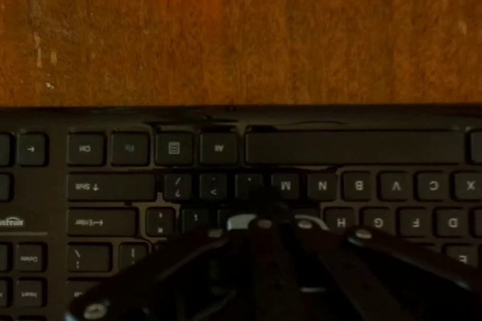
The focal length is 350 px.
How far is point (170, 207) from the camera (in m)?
0.189
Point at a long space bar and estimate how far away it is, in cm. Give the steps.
Pixel: (354, 147)
Endpoints: (252, 147), (463, 147)
Span in pixels = 463 - 252 = 211 px
Real span ≈ 10.8 cm
Distance = focal length * real span / span in pixels = 350 * 10.8 / 211 = 17.9 cm
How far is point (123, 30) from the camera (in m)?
0.202
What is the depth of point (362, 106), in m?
0.188
